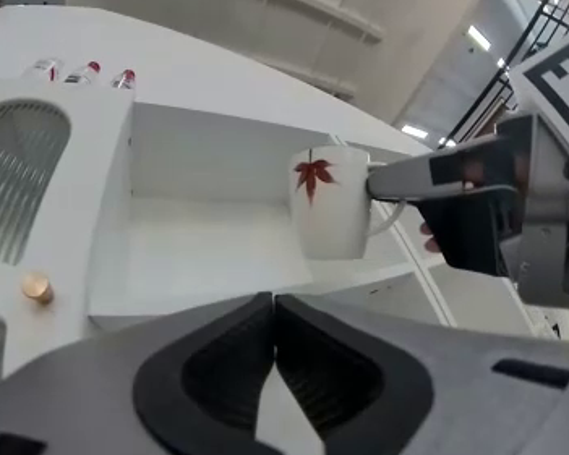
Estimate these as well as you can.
the point at <459, 104>/the cup farther from lens ... The point at <459, 104>
depth of the point at <464, 104> ... 4956 millimeters
